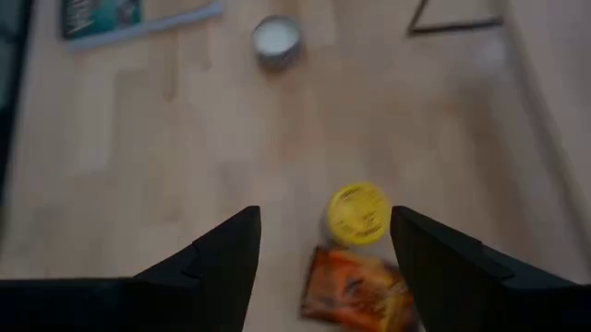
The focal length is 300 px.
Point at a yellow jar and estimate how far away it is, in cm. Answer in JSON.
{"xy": [358, 214], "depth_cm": 22.9}
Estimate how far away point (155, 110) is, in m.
0.379
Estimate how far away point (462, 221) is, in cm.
33.1
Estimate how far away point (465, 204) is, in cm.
33.7
